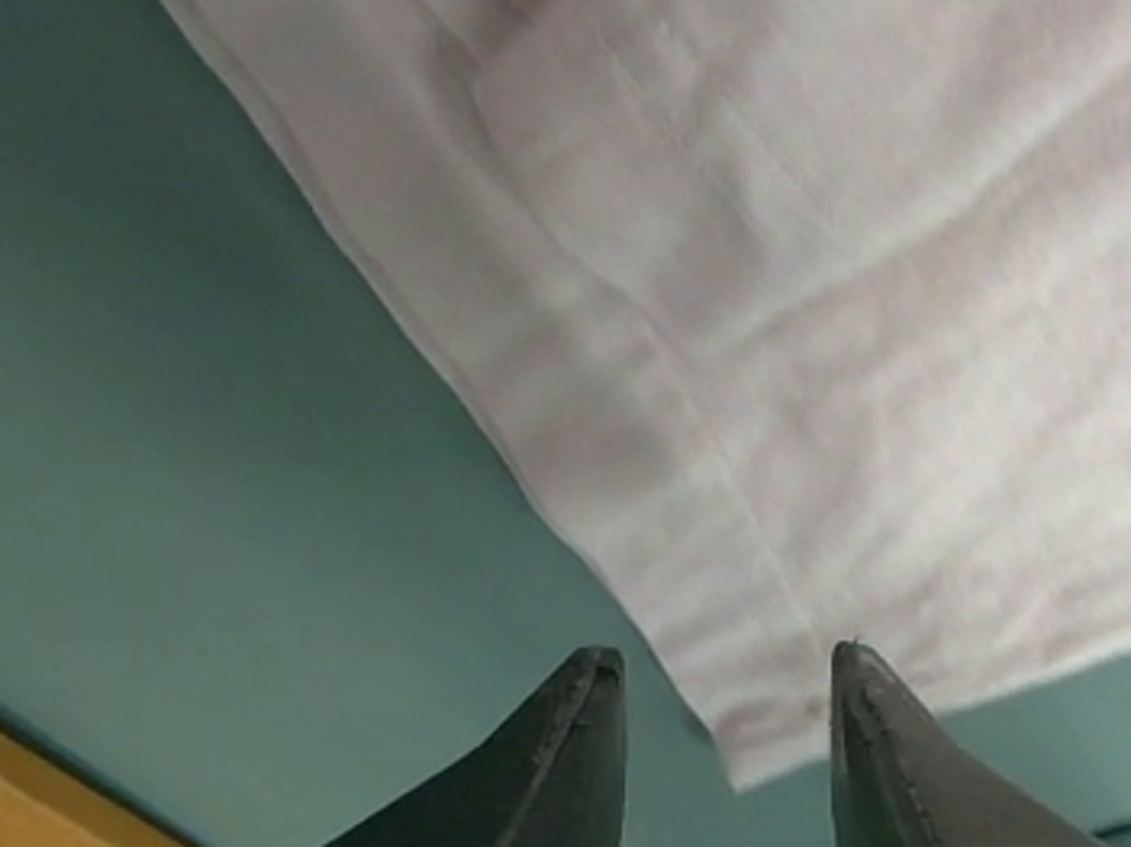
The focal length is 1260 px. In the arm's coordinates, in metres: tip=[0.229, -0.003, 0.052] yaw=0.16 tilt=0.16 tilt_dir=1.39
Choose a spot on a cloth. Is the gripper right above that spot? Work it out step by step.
Cloth: at (668, 56)
Going straight down, the gripper lands at: (710, 463)
Offset right in the image ≈ -0.003 m
Offset up in the image ≈ 0.068 m
Image right, in the arm's axes = (cos(yaw), sin(yaw)) = (cos(0.16), sin(0.16)) = (0.987, 0.159)
Image up, in the arm's axes = (-sin(yaw), cos(yaw)) = (-0.159, 0.987)
Move = offset right × image right + offset up × image up = -0.003 × (0.987, 0.159) + 0.068 × (-0.159, 0.987) = (-0.014, 0.067) m
Target = tip + move = (0.229, -0.003) + (-0.014, 0.067) = (0.215, 0.064) m
Length of the move = √((-0.014)² + 0.067²) = 0.068 m
Lined up (within 0.02 m)? 0.068 ≥ 0.02, so no
